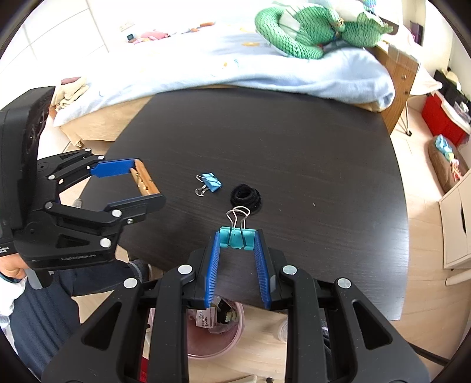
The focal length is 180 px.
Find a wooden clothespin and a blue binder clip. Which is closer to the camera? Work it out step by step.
Wooden clothespin: at (143, 180), depth: about 16.0 cm
Blue binder clip: at (211, 182), depth: about 23.6 cm
Compare the depths: 16.0 < 23.6
Closer: wooden clothespin
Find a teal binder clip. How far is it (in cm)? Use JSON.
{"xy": [232, 237], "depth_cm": 12.4}
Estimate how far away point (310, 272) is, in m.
0.17
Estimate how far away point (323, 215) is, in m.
0.20
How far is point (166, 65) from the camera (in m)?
0.45
